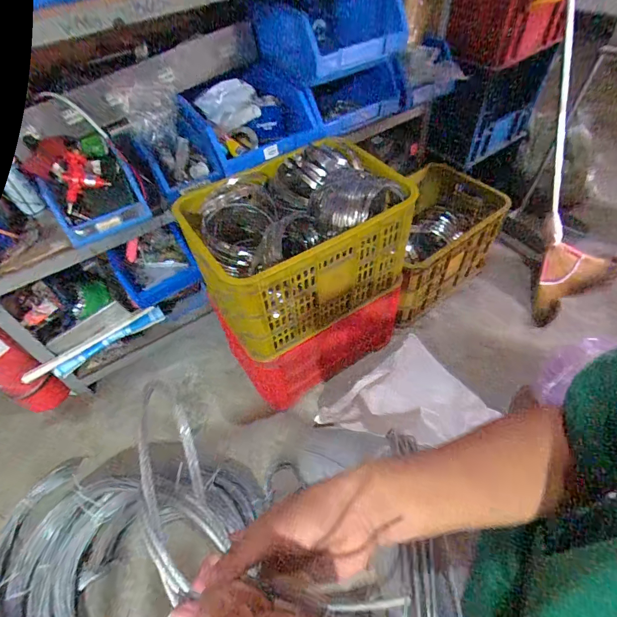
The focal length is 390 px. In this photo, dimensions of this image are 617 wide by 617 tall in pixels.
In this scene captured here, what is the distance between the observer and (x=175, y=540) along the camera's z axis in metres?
1.021

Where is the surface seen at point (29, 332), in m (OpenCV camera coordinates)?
(-0.800, 0.069, 1.107)

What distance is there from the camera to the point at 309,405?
1349 millimetres

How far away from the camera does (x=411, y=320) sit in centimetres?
141.7

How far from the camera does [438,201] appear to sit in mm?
1536

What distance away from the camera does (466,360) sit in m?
1.440

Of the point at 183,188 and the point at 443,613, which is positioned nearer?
the point at 443,613

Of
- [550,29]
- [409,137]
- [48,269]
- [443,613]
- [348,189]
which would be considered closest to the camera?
[443,613]

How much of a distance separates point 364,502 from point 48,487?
1192mm

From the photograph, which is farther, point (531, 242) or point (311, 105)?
point (531, 242)

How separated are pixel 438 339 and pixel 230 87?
1.063 meters

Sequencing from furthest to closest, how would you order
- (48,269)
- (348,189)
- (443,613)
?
(48,269), (348,189), (443,613)

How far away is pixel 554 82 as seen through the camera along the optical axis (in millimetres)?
1441

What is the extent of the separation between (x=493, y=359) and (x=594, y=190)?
923mm

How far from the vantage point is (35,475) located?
4.722ft

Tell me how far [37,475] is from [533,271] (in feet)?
6.767

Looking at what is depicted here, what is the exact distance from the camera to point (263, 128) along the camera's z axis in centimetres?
108.3

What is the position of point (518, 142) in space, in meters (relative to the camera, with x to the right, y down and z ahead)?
(0.865, -0.686, 1.592)

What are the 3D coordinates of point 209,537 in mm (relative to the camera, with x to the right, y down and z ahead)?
(-266, 618, 1041)

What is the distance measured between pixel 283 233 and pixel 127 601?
101.3 cm

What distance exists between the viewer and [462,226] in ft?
4.949

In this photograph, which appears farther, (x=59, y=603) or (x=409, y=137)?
(x=409, y=137)

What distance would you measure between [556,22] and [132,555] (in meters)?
1.896
